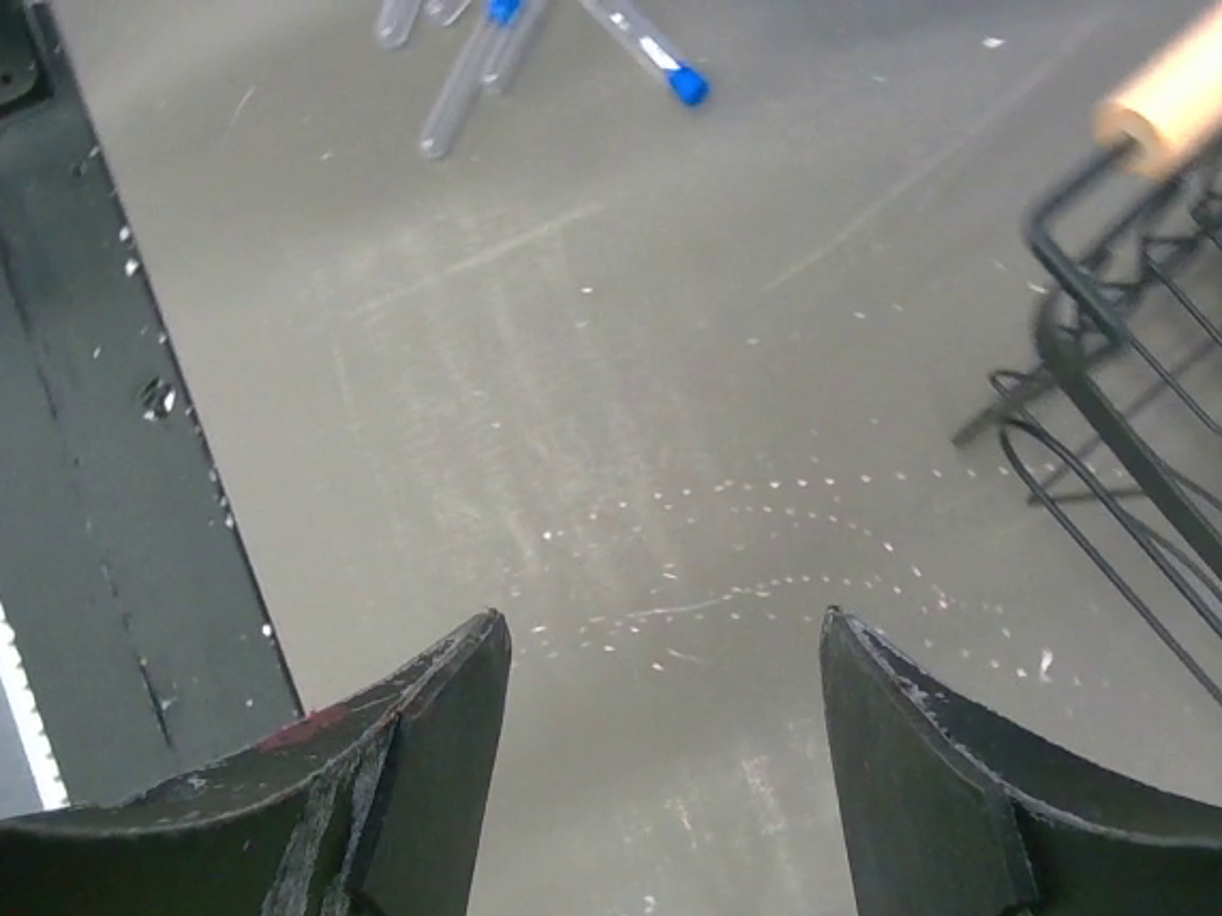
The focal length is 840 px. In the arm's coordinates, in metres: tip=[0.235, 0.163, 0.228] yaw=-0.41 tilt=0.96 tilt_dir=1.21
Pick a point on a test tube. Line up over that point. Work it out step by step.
Test tube: at (692, 86)
Going straight down, the gripper lands at: (699, 607)
Offset right in the picture ≈ -0.005 m
Offset up in the picture ≈ 0.229 m
Picture right, in the arm's axes = (cos(yaw), sin(yaw)) = (cos(-0.41), sin(-0.41)) = (0.917, -0.399)
Picture up, in the arm's axes = (-sin(yaw), cos(yaw)) = (0.399, 0.917)
Move = offset right × picture right + offset up × picture up = -0.005 × (0.917, -0.399) + 0.229 × (0.399, 0.917) = (0.087, 0.212) m
Goal = tip + move = (0.235, 0.163) + (0.087, 0.212) = (0.322, 0.375) m
Length of the move = √(0.087² + 0.212²) = 0.229 m
Lined up before the move (within 0.02 m)? 0.229 ≥ 0.02, so no
